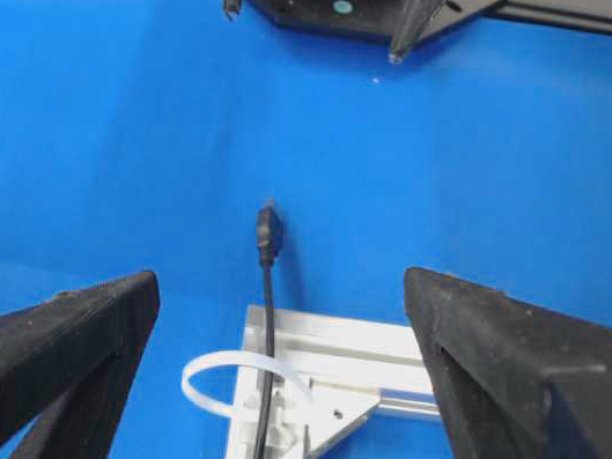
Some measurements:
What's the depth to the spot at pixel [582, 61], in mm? Roughly 475 mm
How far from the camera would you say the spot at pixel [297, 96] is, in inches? Roughly 16.7 in
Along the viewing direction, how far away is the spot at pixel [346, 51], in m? Roughly 0.452 m
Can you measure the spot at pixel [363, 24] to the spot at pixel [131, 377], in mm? Roughly 338 mm
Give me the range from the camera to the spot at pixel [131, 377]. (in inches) Roughly 5.5 in
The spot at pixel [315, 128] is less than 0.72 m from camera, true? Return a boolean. True
